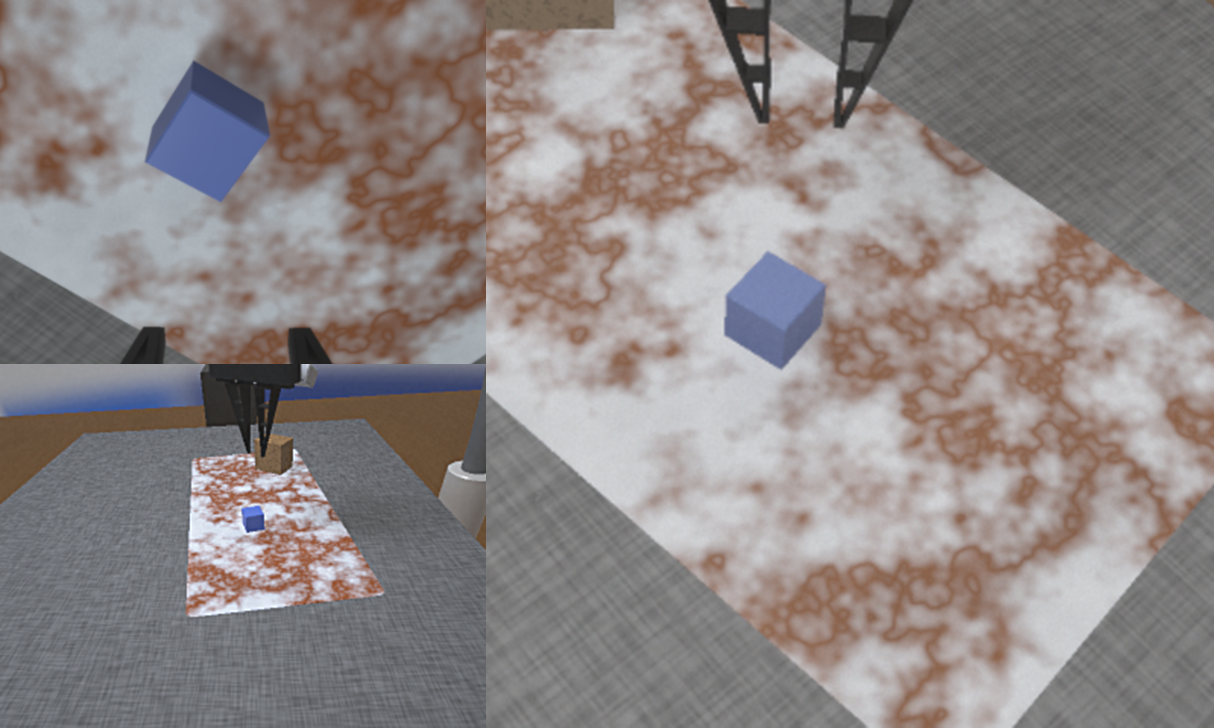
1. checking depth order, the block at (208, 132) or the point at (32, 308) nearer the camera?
the block at (208, 132)
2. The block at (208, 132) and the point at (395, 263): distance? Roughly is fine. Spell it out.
five inches
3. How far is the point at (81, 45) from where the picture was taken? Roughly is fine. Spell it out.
eight inches
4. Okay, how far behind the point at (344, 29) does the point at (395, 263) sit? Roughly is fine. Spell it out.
two inches
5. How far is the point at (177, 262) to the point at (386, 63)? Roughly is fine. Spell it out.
five inches
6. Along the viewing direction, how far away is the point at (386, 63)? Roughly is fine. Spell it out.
eight inches
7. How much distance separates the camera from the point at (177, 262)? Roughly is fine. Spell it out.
ten inches
